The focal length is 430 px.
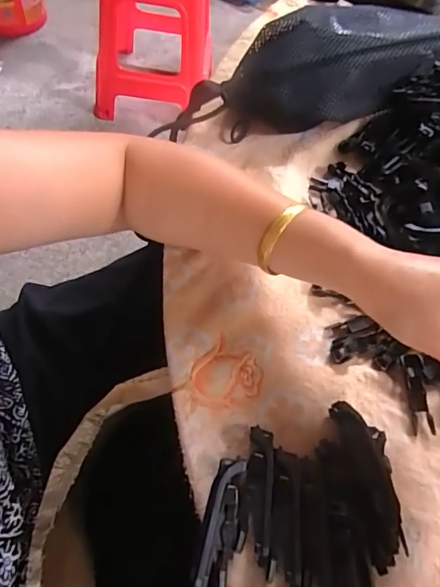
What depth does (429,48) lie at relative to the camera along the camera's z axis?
0.41 meters

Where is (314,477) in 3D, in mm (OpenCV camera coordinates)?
(61, 117, 292)

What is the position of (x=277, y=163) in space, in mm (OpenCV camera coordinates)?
(54, -123, 401)

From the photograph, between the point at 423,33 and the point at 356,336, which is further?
the point at 423,33

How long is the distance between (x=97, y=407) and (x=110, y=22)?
1.13 metres

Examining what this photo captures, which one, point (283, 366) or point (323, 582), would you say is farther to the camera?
point (283, 366)

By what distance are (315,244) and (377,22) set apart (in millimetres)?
316

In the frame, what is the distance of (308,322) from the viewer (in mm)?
349

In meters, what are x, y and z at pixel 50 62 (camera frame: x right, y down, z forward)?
(-0.583, -0.798, 1.427)

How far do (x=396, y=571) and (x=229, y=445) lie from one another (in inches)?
4.94

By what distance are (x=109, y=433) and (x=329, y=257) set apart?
58.1 centimetres

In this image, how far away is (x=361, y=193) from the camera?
1.262 ft

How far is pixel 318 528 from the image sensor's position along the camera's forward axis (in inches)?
11.07

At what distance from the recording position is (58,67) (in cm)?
143.3

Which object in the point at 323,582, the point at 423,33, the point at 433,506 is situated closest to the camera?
the point at 323,582

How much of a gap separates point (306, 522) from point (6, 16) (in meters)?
1.66

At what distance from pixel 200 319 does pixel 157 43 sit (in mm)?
1531

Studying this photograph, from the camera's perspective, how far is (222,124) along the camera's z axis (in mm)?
421

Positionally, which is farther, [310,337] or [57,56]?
[57,56]

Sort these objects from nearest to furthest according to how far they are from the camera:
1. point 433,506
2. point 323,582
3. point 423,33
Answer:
point 323,582
point 433,506
point 423,33

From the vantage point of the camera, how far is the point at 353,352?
0.34 metres

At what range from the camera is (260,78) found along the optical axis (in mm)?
385

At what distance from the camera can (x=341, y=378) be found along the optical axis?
32.8 centimetres
